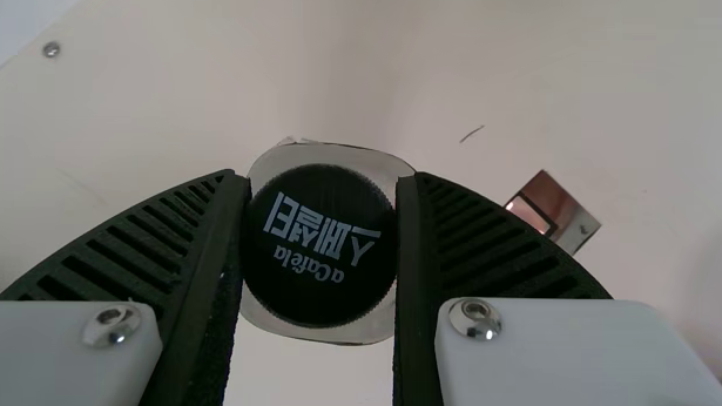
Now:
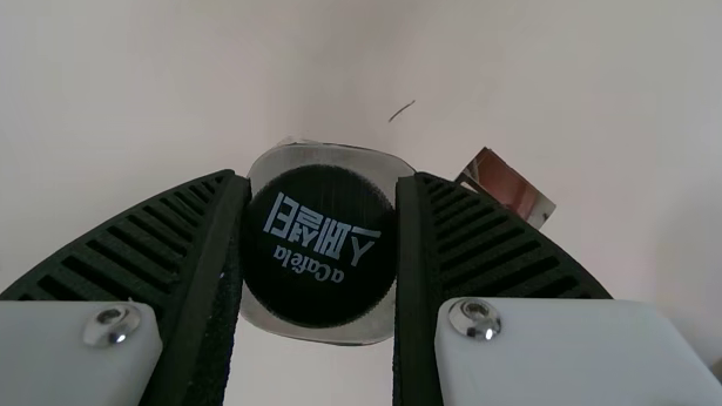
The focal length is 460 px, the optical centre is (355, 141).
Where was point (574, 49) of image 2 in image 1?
[627, 88]
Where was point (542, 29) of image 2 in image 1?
[599, 69]
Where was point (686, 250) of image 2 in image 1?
[716, 273]
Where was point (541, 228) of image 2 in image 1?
[586, 242]
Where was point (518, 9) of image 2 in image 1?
[578, 50]
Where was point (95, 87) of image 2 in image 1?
[214, 96]
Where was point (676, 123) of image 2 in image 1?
[716, 160]
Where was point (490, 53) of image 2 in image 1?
[550, 87]
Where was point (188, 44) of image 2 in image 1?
[291, 64]
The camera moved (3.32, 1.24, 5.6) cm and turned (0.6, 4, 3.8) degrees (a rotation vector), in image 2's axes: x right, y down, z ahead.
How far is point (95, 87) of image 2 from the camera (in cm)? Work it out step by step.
In image 1: (214, 96)
Lens distortion: small
Corrected for the turn = (214, 96) rotated by (-0.6, -4, -3.8) degrees = (176, 111)
Parallax in x = 176 - 95 = 81 px
Pixels from centre = 176 - 355 = -179 px
Depth = (focal length × move right - pixels from centre × move ahead) / parallax = (460 × 3.32 - (-179) × 5.6) / 81 = (1527.2 - (-1002.4)) / 81 = 2529.6 / 81 = 31.2 cm
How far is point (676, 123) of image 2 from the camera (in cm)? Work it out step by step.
In image 1: (716, 160)
Lens distortion: small
Corrected for the turn = (716, 160) rotated by (-0.6, -4, -3.8) degrees = (667, 142)
Parallax in y = 142 - 123 = 19 px
Pixels from centre = 142 - 141 = 1 px
Depth = (focal length × move down - pixels from centre × move ahead) / parallax = (460 × 1.24 - 1 × 5.6) / 19 = (570.4 - 5.6) / 19 = 564.8 / 19 = 29.7 cm
